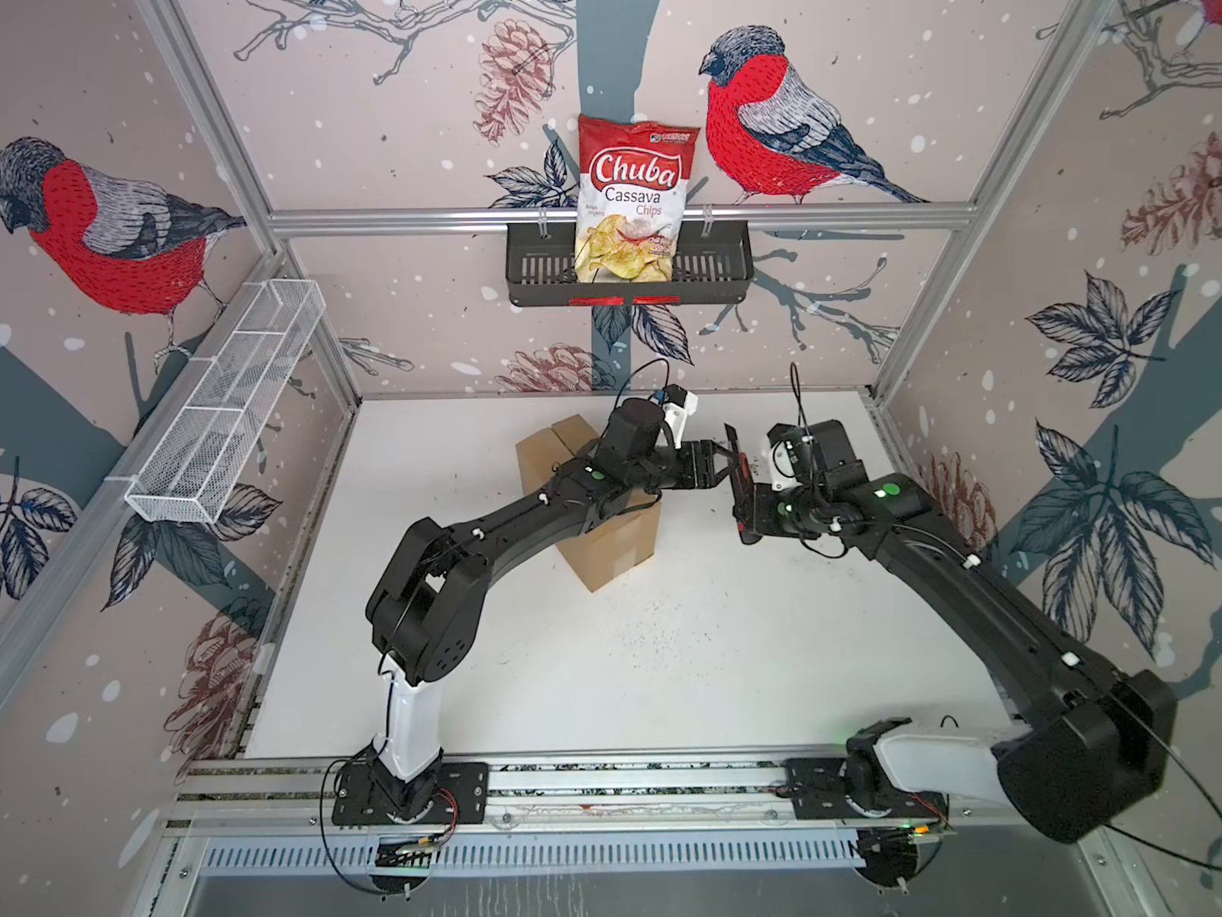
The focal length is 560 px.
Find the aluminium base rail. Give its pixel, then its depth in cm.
(647, 815), 73.3 cm
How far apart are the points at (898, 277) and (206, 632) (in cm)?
132.2
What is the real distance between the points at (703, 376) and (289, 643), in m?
0.942
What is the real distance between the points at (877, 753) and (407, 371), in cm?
107.3
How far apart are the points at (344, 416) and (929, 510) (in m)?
1.159
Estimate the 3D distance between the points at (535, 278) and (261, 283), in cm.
44.5
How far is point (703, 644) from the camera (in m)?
0.882
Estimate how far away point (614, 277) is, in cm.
88.8
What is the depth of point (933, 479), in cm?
110.3
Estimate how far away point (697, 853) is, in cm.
70.6
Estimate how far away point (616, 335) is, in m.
1.181
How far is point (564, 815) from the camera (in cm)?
73.5
